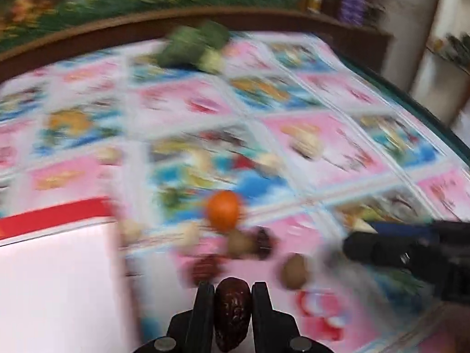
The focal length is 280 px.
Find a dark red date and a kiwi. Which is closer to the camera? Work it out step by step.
Dark red date: at (232, 315), depth ≈ 10.9 cm
Kiwi: at (294, 271), depth ≈ 18.9 cm
Compare the depths: 10.9 < 18.9
Answer: dark red date
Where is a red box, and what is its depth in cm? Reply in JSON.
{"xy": [7, 223], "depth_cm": 18.0}
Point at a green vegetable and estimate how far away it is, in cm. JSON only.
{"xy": [197, 45], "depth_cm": 40.6}
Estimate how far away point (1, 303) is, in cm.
15.7
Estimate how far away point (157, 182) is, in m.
0.261
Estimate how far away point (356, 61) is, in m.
0.560
